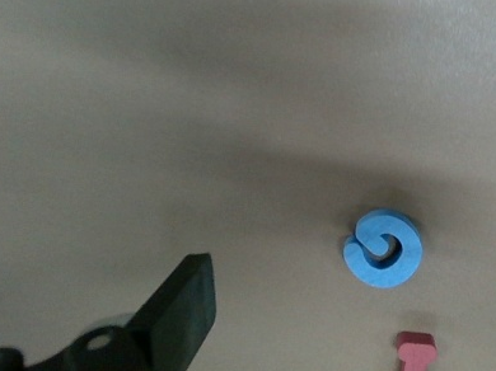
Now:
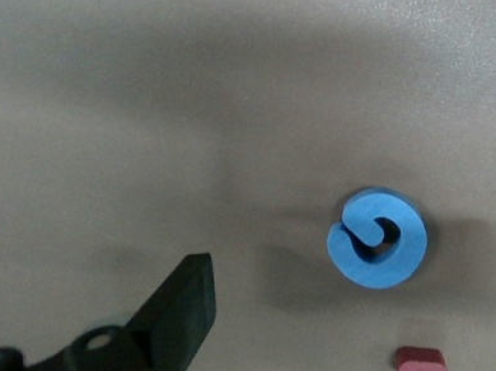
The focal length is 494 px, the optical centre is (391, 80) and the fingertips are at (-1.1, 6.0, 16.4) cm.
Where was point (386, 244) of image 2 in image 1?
[390, 254]
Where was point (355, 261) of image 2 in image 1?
[365, 266]
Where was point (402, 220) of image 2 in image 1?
[403, 236]
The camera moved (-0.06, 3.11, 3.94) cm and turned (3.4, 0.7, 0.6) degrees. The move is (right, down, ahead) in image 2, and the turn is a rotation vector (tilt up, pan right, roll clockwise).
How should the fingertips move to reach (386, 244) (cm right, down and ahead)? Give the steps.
Match in image 1: (390, 254)
Lens distortion: small
Without the rotation = (390, 254) rotated by (-3.4, -0.7, -0.6) degrees = (386, 288)
Disparity in y = 288 - 244 = 44 px
Pixels from centre = 288 - 80 = 208 px
Depth = (focal length × move down - pixels from centre × move ahead) / disparity = (494 × 3.11 - 208 × 3.94) / 44 = (1536.34 - 819.52) / 44 = 716.82 / 44 = 16.3 cm
Right of the camera = (x - centre x) × depth / focal length = (386 - 391) × 16.3 / 494 = -0.2 cm
Down from the camera = (y - centre y) × depth / focal length = (244 - 80) × 16.3 / 494 = 5.4 cm
From the fingertips = (right, down, depth) - fingertips = (-0.2, 5.4, 16.3) - (-1.1, 6.0, 16.4) = (0.9, -0.6, -0.1) cm
Is that point where the fingertips would close? yes
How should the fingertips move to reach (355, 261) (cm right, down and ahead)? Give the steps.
Match in image 1: (365, 266)
Lens distortion: small
Without the rotation = (365, 266) rotated by (-3.4, -0.7, -0.6) degrees = (360, 301)
Disparity in y = 301 - 261 = 40 px
Pixels from centre = 301 - 80 = 221 px
Depth = (focal length × move down - pixels from centre × move ahead) / disparity = (494 × 3.11 - 221 × 3.94) / 40 = (1536.34 - 870.74) / 40 = 665.6 / 40 = 16.6 cm
Right of the camera = (x - centre x) × depth / focal length = (355 - 391) × 16.6 / 494 = -1.2 cm
Down from the camera = (y - centre y) × depth / focal length = (261 - 80) × 16.6 / 494 = 6.1 cm
From the fingertips = (right, down, depth) - fingertips = (-1.2, 6.1, 16.6) - (-1.1, 6.0, 16.4) = (-0.1, 0.1, 0.2) cm
Is that point where the fingertips would close? yes
